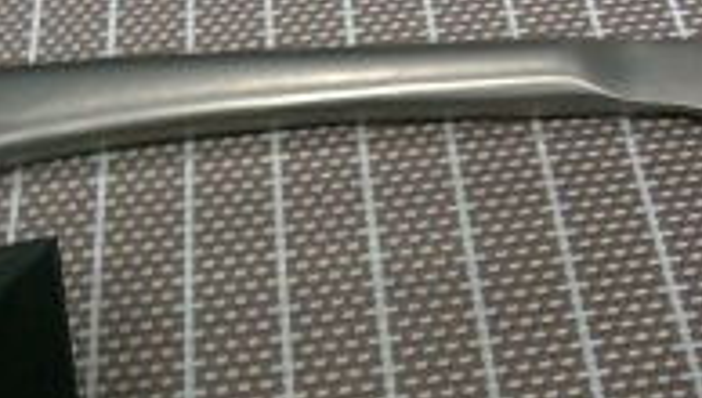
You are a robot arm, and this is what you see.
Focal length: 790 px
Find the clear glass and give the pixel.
This image doesn't seem to have a clear glass in it.
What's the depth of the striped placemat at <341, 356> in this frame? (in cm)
10.1 cm.
